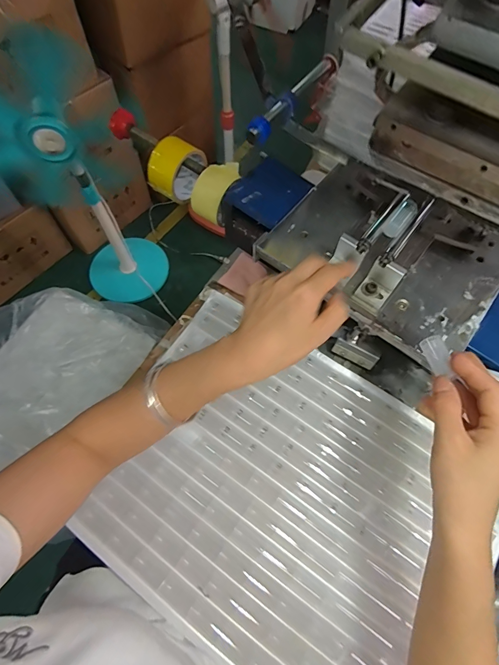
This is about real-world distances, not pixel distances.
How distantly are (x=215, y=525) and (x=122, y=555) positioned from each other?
0.105 m

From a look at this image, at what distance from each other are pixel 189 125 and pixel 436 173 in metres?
1.277

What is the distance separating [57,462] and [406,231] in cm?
38.7

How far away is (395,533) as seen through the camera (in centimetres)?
39.4

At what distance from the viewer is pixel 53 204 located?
1.097 meters

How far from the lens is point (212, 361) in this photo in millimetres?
293

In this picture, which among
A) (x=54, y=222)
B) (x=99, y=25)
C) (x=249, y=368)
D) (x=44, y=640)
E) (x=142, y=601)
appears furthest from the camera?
(x=54, y=222)

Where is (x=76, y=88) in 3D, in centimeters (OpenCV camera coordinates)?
(-48.1, -67.8, 98.6)

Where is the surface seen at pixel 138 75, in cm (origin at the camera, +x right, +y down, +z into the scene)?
(-32.7, -75.9, 105.1)

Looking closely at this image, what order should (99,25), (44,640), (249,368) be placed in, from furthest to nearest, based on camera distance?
(99,25) → (249,368) → (44,640)

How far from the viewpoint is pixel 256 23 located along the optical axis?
928mm

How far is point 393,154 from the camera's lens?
29.2 cm

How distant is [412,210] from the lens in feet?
1.213

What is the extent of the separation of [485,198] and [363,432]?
0.929 ft

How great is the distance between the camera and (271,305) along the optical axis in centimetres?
29.2

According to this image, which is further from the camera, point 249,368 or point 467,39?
point 249,368

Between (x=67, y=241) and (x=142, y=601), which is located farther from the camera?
(x=67, y=241)

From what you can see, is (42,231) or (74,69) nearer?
(74,69)

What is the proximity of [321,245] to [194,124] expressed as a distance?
116.3 centimetres

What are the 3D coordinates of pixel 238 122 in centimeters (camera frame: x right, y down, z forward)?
(-3.5, -67.2, 114.1)

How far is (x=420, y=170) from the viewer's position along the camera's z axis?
0.291 metres

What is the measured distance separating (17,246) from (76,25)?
645 millimetres

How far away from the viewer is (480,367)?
0.909ft
